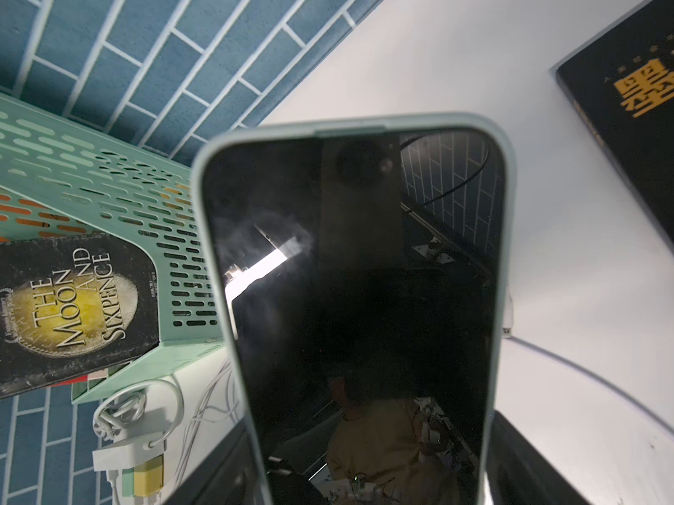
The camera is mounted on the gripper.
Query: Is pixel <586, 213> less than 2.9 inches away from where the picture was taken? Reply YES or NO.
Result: NO
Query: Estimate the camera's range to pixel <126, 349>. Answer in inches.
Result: The camera is 14.4 inches from pixel <126, 349>.
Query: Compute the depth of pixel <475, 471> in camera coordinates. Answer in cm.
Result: About 8.5 centimeters.
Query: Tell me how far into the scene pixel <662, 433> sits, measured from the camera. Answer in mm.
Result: The depth is 144 millimeters.
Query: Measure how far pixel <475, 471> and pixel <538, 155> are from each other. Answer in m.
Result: Looks like 0.211 meters.
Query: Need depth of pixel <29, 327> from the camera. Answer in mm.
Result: It's roughly 328 millimeters from the lens.
